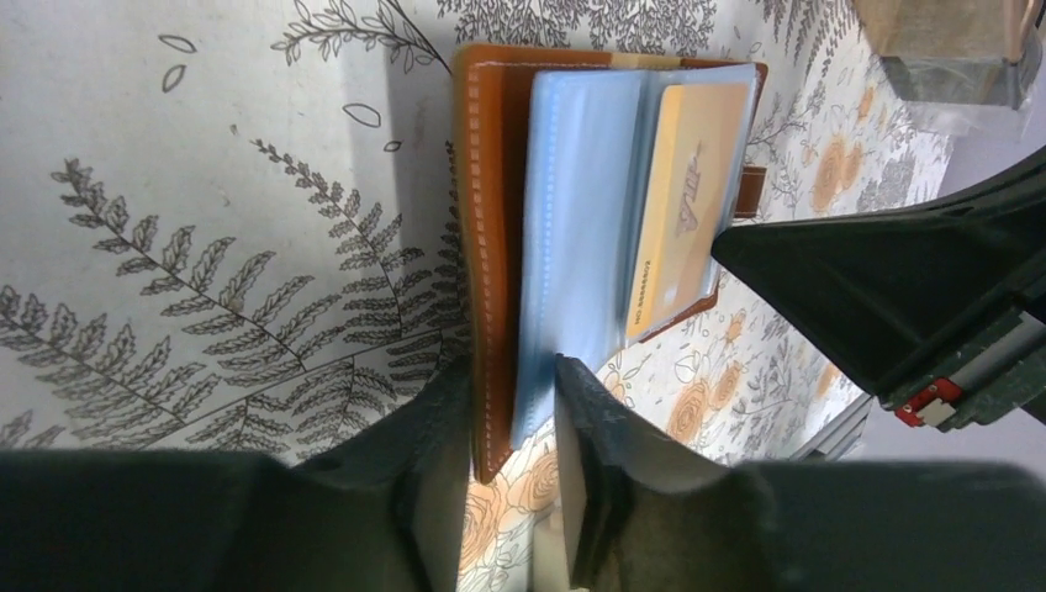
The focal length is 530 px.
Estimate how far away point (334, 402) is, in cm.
12.6
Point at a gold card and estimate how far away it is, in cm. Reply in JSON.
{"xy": [702, 107], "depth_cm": 16.4}
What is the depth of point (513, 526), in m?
0.193
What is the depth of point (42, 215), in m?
0.080
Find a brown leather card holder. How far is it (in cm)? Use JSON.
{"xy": [495, 68], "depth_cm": 10.3}
